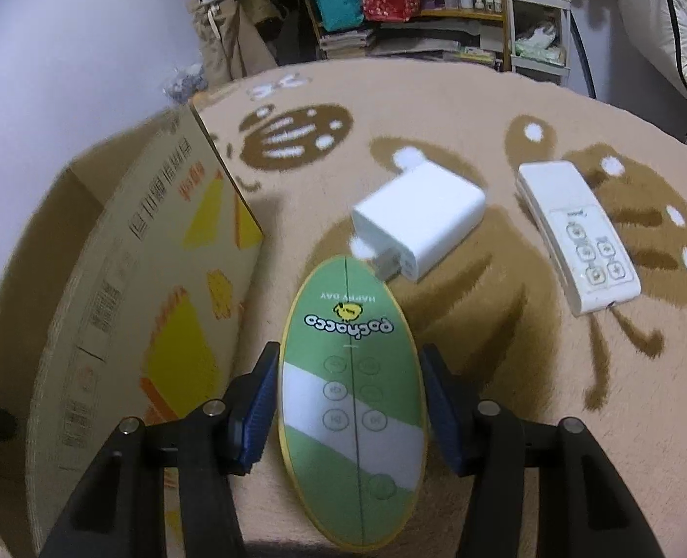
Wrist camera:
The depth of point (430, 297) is 15.4 cm.
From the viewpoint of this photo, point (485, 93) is 24.9 cm away.
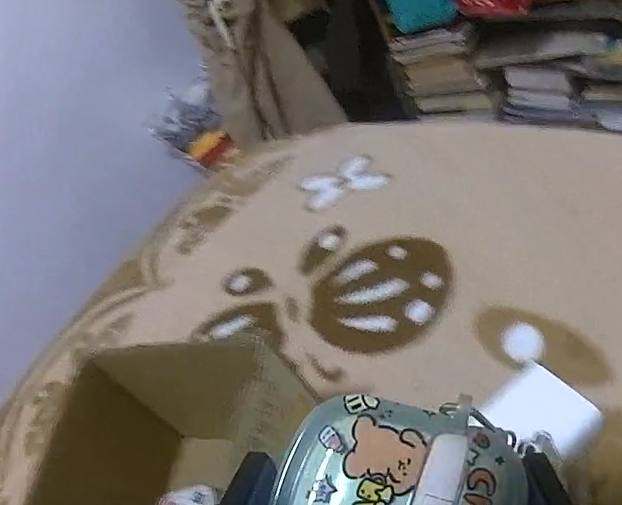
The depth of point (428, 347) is 30.8 cm.
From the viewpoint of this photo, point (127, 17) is 124.9 cm away.
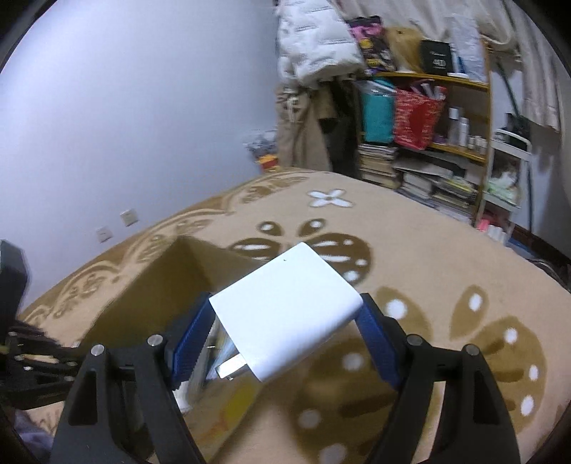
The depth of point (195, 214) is 52.3 cm.
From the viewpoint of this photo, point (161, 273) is 21.5 cm away.
